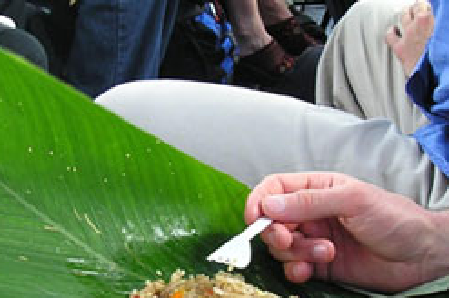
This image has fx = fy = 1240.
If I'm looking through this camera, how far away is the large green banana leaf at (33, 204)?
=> 1.027 metres.
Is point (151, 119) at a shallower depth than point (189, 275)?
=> Nope.
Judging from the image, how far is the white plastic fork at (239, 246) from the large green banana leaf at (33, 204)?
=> 0.175 metres.
